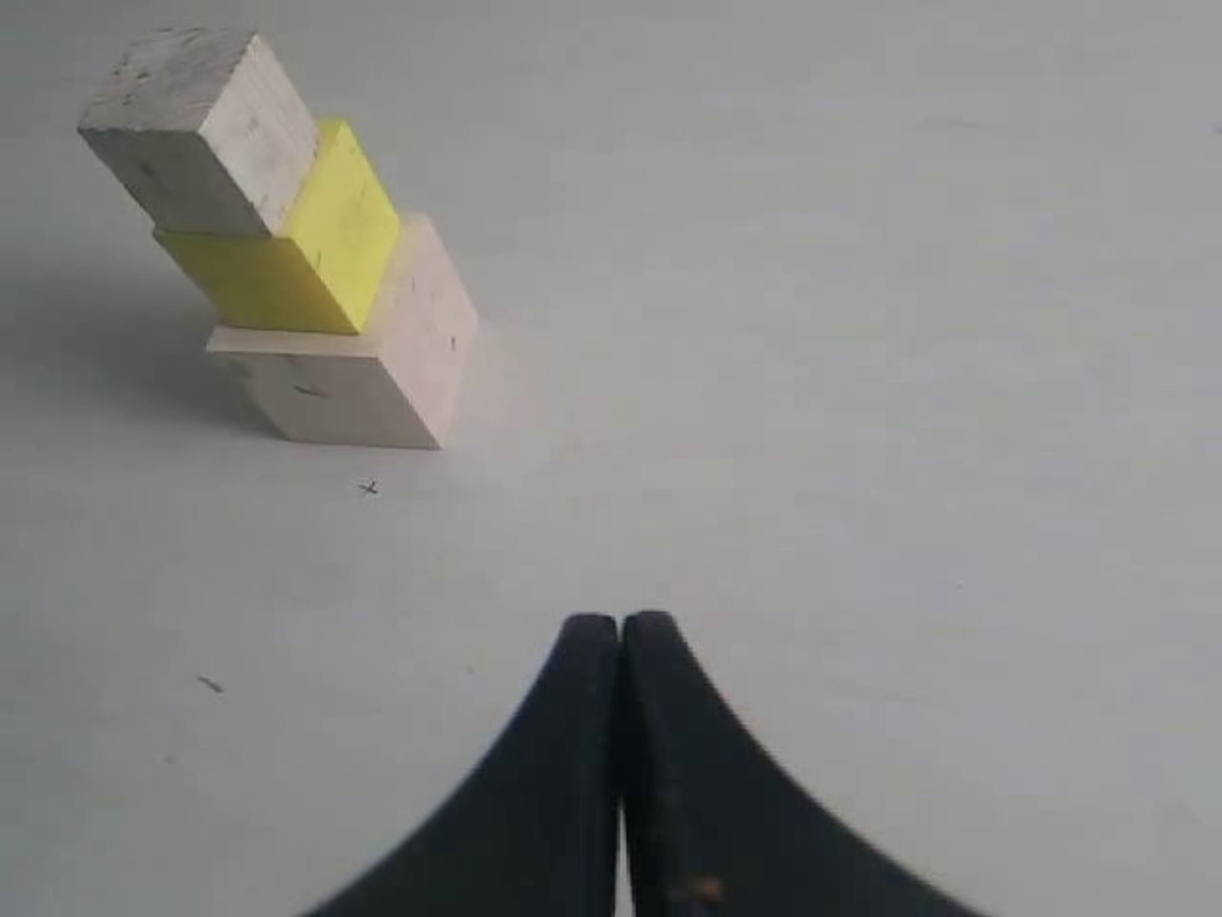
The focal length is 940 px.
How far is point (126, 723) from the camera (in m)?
0.41
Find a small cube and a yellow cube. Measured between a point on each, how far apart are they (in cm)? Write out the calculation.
Small cube: at (379, 386), depth ≈ 40.3 cm
Yellow cube: at (312, 277), depth ≈ 35.6 cm
Offset in the image plane ≈ 4.2 cm
Depth offset = 40.3 - 35.6 = 4.7 cm
Straight-line distance = √(offset in the image plane² + depth offset²) = √(4.2² + 4.7²) = 6.3 cm
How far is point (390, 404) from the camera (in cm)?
41.5
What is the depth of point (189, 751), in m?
0.40
